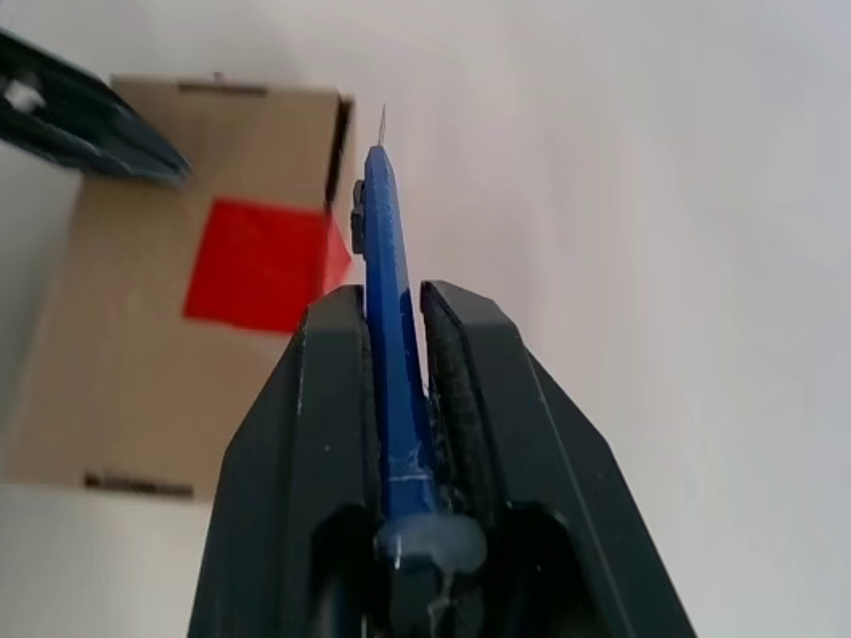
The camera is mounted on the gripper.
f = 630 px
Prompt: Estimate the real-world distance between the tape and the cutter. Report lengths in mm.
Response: 128

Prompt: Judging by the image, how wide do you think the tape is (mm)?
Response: 43

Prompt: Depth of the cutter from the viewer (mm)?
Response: 85

